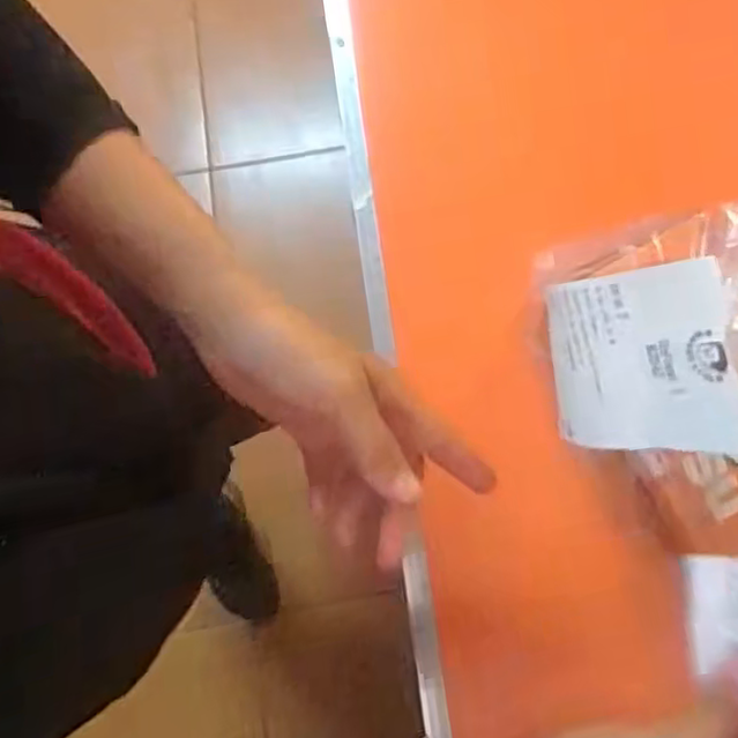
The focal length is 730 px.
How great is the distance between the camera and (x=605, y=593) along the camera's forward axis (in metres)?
0.56

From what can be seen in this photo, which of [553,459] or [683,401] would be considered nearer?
[683,401]

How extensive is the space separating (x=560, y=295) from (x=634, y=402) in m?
0.06

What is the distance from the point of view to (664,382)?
0.975 feet

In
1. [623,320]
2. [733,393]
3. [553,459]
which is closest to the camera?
[733,393]

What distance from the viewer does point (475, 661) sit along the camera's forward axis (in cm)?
58.2

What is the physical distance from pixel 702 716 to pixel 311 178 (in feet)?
4.18

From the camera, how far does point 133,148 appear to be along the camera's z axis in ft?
1.12

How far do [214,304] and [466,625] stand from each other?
0.38 m

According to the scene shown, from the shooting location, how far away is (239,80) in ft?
6.26

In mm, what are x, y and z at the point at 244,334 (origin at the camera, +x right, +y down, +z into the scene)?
(-50, -17, 321)

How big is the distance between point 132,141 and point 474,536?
0.42 meters

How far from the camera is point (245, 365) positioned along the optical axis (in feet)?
1.06

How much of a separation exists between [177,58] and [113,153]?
1.73 metres

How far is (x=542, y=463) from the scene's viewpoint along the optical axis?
0.62 meters

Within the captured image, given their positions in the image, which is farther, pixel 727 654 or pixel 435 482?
pixel 435 482

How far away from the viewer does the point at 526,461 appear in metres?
0.63

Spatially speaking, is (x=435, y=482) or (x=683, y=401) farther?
(x=435, y=482)

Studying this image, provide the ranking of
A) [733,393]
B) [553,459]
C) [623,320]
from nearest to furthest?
[733,393]
[623,320]
[553,459]

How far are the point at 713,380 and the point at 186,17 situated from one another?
1.92 meters

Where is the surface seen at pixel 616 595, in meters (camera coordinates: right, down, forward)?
(0.189, 0.166, 0.560)

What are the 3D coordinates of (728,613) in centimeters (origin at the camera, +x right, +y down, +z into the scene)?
(15.3, 10.2, 31.0)

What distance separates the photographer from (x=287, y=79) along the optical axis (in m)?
1.89
